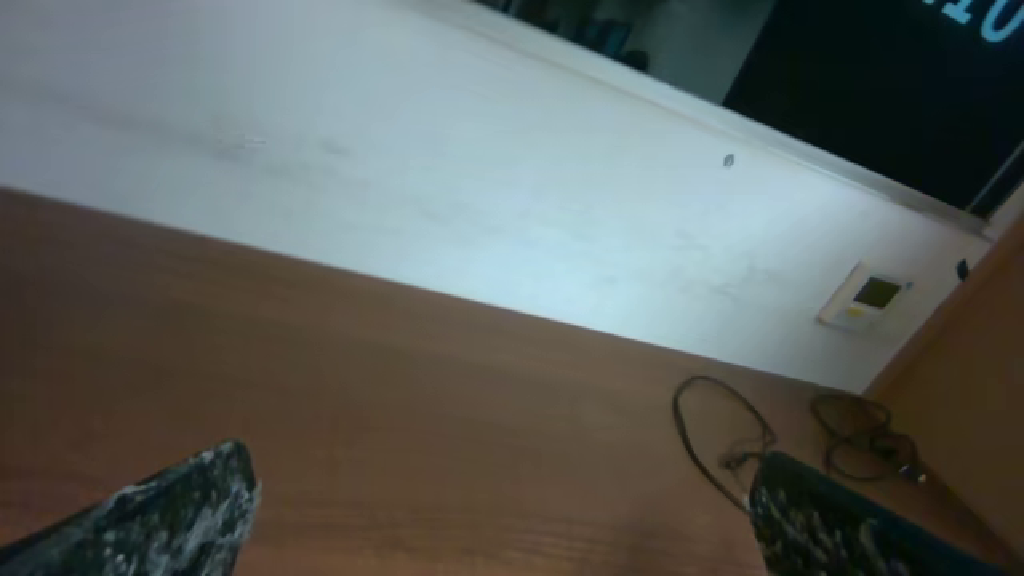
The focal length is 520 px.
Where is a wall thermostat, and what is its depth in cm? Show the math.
Pixel: (869, 293)
Endpoints: (843, 327), (884, 274)
Apparent span = sqrt((884 - 843)**2 + (327 - 274)**2) = 67 px
Real span ~ 11.5 cm
Distance = focal length * real span / apparent span = 520 * 11.5 / 67 = 89.3 cm
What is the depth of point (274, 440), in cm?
46.5
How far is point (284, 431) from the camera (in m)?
0.479
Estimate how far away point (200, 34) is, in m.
0.563
